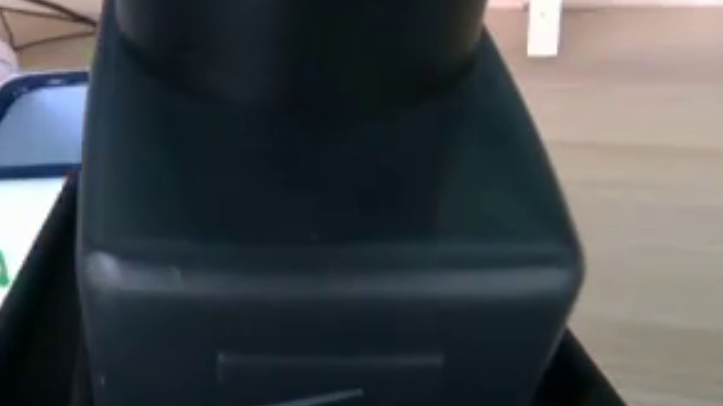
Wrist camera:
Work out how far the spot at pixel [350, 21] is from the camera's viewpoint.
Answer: 6.5 centimeters
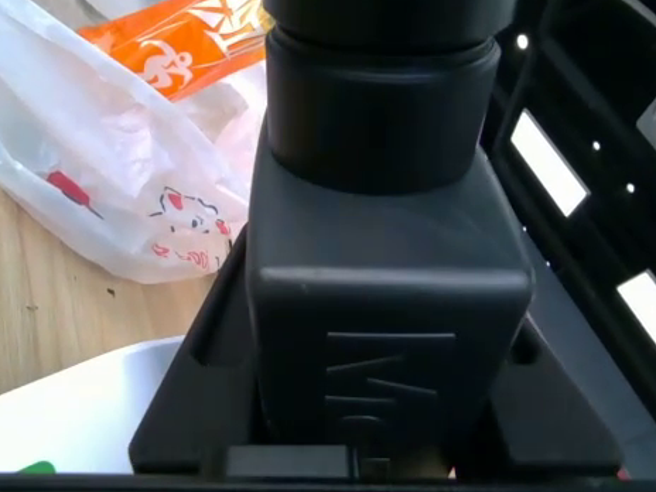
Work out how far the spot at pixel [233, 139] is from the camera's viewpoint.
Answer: 34.6 centimeters
